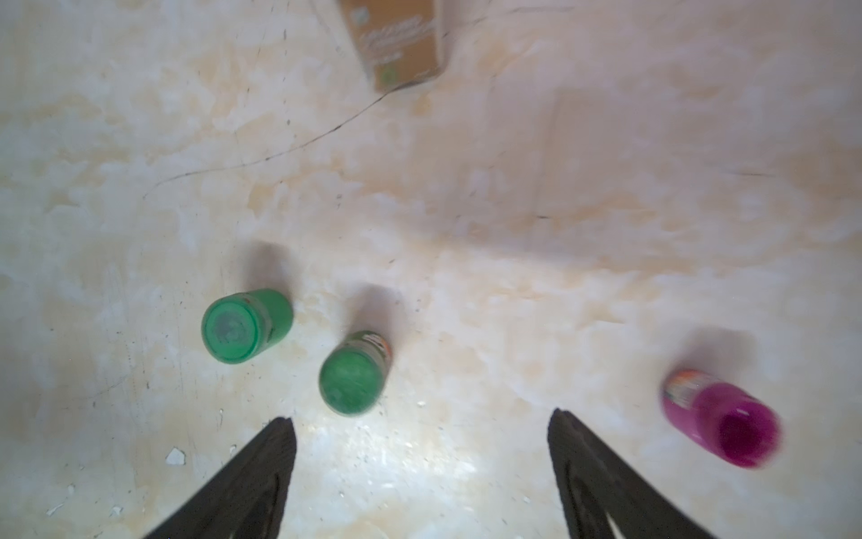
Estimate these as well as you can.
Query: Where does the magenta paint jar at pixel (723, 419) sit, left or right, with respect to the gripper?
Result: right
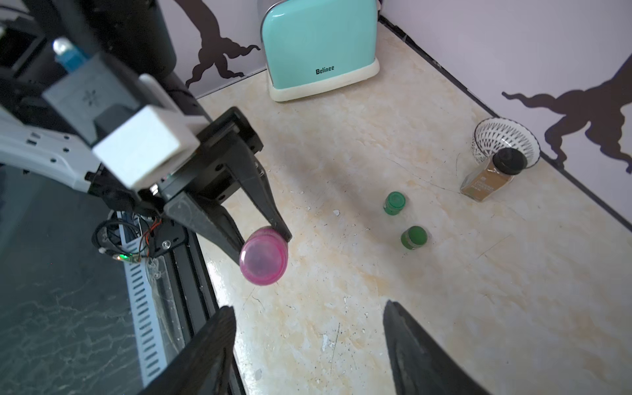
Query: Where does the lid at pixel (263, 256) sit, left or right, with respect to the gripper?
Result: left
